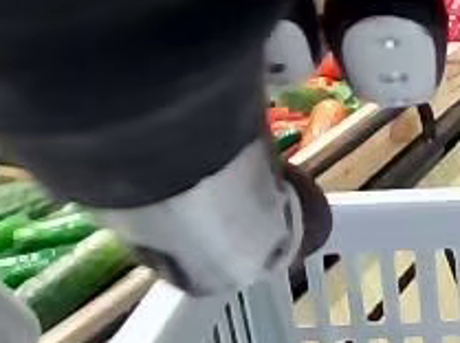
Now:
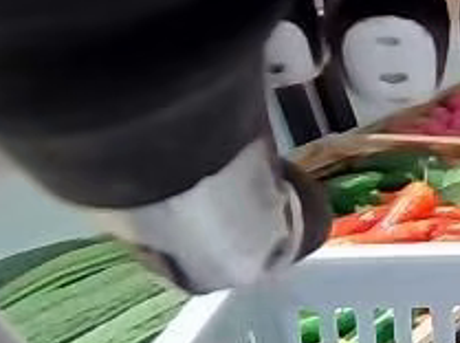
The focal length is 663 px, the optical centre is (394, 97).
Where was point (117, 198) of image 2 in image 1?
on the gripper
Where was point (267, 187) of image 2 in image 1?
on the gripper
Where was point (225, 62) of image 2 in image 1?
on the gripper
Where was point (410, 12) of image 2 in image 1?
on the gripper
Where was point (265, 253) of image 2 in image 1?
on the gripper
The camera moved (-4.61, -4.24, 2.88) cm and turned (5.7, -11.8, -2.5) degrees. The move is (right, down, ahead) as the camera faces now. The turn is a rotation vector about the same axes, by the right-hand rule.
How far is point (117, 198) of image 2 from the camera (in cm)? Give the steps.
Match in image 1: it moves with the camera, so can't triangulate
Depth: about 7.7 cm
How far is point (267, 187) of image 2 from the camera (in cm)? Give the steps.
Match in image 1: it moves with the camera, so can't triangulate
Depth: about 9.1 cm
